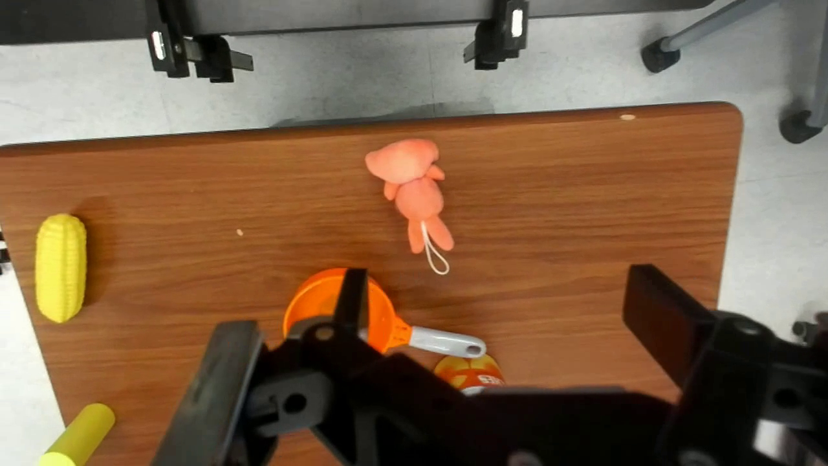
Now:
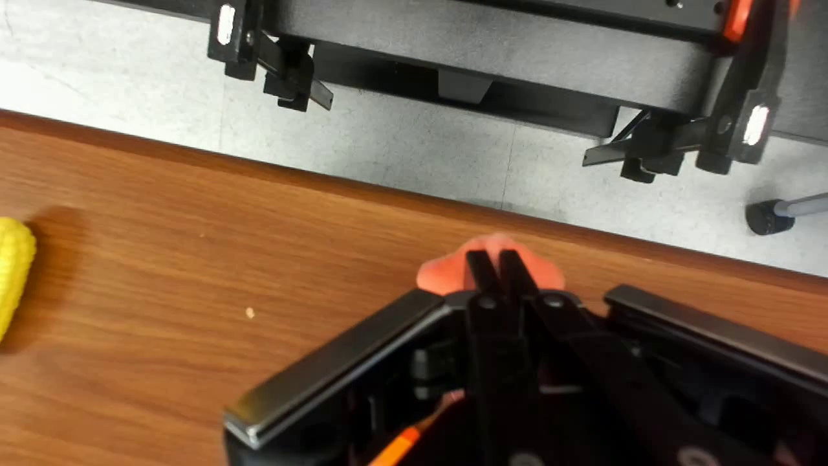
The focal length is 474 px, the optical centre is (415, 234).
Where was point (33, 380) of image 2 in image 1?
[115, 314]
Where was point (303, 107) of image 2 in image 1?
[230, 79]
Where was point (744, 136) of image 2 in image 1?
[512, 32]
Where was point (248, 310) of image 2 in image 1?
[238, 231]
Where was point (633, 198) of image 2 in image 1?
[545, 69]
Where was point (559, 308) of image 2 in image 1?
on the gripper
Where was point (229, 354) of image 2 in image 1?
[236, 262]
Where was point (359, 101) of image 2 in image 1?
[282, 45]
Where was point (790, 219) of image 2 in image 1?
[676, 52]
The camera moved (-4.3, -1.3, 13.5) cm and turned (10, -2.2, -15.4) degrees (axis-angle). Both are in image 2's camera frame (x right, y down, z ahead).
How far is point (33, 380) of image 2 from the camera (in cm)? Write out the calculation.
Match in image 1: (115, 314)
Lens distortion: small
Corrected for the turn = (115, 314) rotated by (-10, 2.2, 15.4) degrees = (110, 316)
Shift in x = 110 - 33 = 77 px
Pixels from centre = 110 - 415 = -305 px
Depth = (focal length × move right - pixels from centre × move ahead) / shift = (474 × (-4.3) - (-305) × 13.5) / 77 = (-2038.2 - (-4117.5)) / 77 = 2079.3 / 77 = 27.0 cm
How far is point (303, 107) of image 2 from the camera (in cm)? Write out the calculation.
Match in image 1: (230, 79)
Lens distortion: small
Corrected for the turn = (230, 79) rotated by (-10, 2.2, 15.4) degrees = (293, 129)
Shift in y = 129 - 107 = 22 px
Pixels from centre = 129 - 234 = -105 px
Depth = (focal length × move down - pixels from centre × move ahead) / shift = (474 × (-1.3) - (-105) × 13.5) / 22 = (-616.2 - (-1417.5)) / 22 = 801.3 / 22 = 36.4 cm
